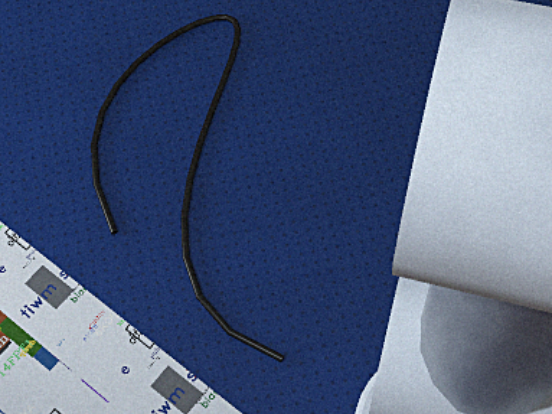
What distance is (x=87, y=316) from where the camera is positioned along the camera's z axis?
2.353 ft

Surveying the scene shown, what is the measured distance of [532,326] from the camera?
347mm

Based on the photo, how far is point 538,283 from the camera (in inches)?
11.25

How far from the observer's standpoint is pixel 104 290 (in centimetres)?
72.6

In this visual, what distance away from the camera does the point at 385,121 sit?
78.2 cm
